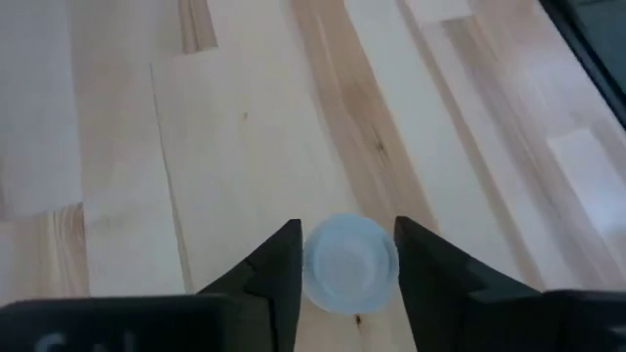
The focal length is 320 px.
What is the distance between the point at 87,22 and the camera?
203 millimetres

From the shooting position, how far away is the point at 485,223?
17.3 centimetres

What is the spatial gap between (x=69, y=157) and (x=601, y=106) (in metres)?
0.322

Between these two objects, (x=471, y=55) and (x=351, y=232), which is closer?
(x=351, y=232)

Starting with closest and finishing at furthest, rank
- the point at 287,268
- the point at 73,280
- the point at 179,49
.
the point at 287,268, the point at 73,280, the point at 179,49

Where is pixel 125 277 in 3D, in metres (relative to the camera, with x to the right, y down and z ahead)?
(-0.094, 0.048, 0.155)

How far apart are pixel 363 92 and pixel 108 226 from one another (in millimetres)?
161

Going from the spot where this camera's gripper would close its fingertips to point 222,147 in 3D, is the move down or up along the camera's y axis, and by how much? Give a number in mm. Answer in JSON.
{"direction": "up", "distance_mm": 38}

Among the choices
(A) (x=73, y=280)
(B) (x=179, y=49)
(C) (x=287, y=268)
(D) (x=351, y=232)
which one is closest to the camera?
(C) (x=287, y=268)

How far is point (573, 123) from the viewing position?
19.6cm

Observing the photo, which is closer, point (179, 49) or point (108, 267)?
point (108, 267)

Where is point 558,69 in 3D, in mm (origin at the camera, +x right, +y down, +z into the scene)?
(162, -74, 209)

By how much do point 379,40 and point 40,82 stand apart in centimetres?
21.0

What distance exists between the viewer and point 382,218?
0.171m

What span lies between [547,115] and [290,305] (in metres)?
0.204

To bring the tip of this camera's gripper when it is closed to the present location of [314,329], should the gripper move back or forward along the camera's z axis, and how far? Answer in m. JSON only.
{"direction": "forward", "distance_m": 0.042}

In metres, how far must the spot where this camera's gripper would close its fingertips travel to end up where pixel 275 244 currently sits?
0.033

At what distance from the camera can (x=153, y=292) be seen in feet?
0.504

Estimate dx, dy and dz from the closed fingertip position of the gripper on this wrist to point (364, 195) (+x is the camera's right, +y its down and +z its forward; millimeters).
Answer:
(16, -11, 65)

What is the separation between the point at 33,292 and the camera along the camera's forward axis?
0.495 ft

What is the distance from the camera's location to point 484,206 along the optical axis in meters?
0.176

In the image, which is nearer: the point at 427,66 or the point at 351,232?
the point at 351,232

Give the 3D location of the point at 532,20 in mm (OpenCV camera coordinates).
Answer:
(154, -114, 222)

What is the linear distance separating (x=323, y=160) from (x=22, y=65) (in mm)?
191

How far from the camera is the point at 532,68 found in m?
0.208

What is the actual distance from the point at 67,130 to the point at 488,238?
0.243 m

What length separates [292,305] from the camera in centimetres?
8.4
